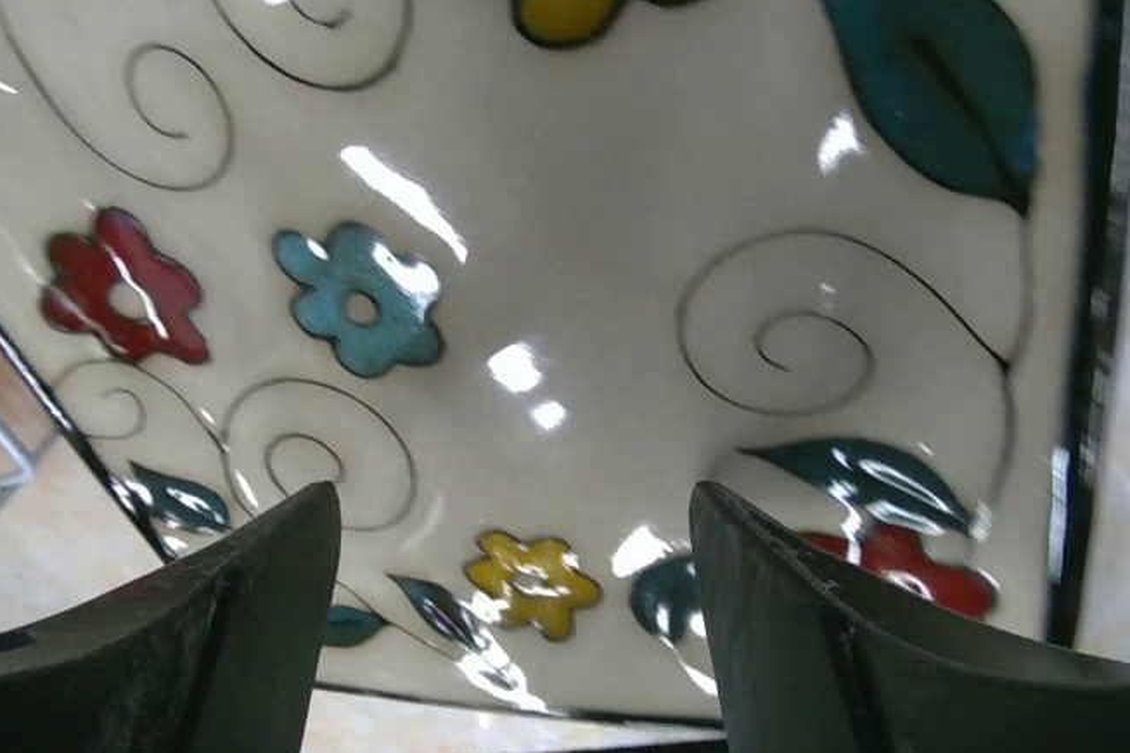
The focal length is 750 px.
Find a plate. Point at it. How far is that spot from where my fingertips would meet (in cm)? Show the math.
Where the fingertips would meet: pixel (515, 494), depth ≈ 14.9 cm
Plate: pixel (506, 246), depth ≈ 13.5 cm
Ahead = object depth - fingertip depth = 13.5 - 14.9 = -1.4 cm
Right of the fingertips ≈ -0.1 cm
Down from the fingertips ≈ -4.6 cm
Straight-line distance = √(ahead² + right² + down²) = √((-1.4)² + (-0.1)² + (-4.6)²) = 4.8 cm
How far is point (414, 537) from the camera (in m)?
0.189
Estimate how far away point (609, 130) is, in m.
0.117
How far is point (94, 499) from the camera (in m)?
0.240
